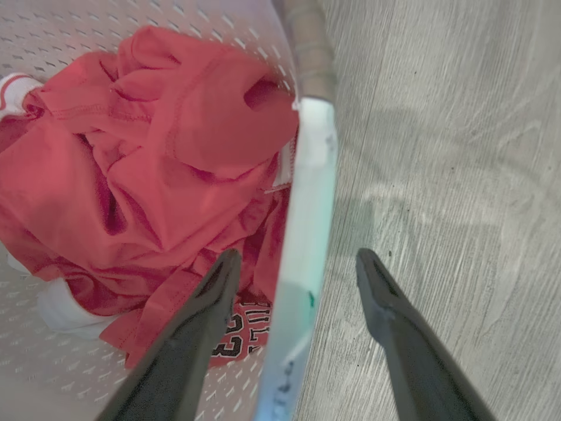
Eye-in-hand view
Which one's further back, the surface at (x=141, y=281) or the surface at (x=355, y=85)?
the surface at (x=355, y=85)
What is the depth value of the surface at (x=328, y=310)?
245 millimetres
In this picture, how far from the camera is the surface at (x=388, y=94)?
218 millimetres
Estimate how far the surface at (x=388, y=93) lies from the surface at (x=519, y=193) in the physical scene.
124 millimetres
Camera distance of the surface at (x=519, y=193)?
204 millimetres
